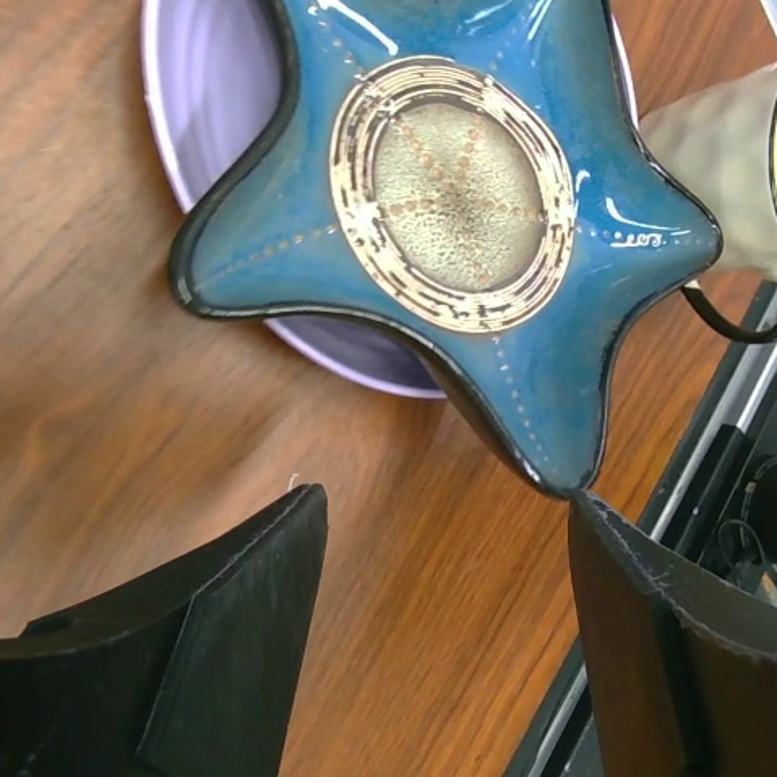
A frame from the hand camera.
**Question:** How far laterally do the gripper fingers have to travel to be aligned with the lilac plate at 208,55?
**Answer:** left by 76 millimetres

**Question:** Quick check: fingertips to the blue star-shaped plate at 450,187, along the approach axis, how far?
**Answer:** about 135 millimetres

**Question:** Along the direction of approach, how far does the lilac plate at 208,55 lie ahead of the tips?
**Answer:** about 128 millimetres

